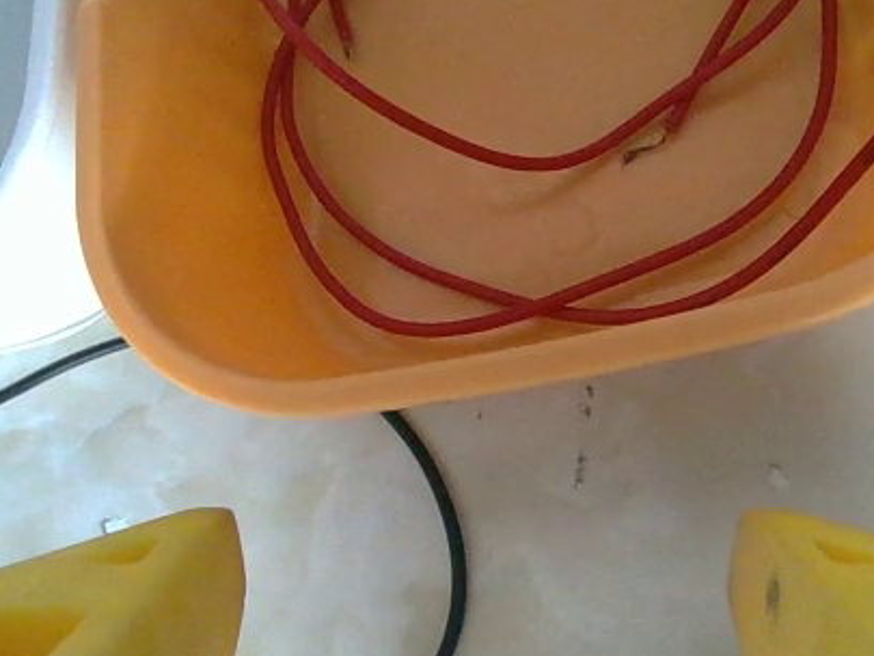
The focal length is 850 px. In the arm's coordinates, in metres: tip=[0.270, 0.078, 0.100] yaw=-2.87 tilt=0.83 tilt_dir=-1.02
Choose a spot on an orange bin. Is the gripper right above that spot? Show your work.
Orange bin: pixel (527, 37)
Going straight down, the gripper lands at: (609, 539)
Gap right in the picture ~ -0.013 m
Gap up in the picture ~ 0.118 m
Picture right, in the arm's axes = (cos(yaw), sin(yaw)) = (cos(-2.87), sin(-2.87)) = (-0.963, -0.268)
Picture up, in the arm's axes = (-sin(yaw), cos(yaw)) = (0.268, -0.963)
Move = gap right * picture right + gap up * picture up = -0.013 * (-0.963, -0.268) + 0.118 * (0.268, -0.963) = (0.044, -0.110) m
Goal = tip + move = (0.270, 0.078) + (0.044, -0.110) = (0.314, -0.032) m
Distance to move = sqrt(0.044**2 + (-0.110)**2) = 0.118 m
Lined up (within 0.02 m)? 0.118 >= 0.02, so no
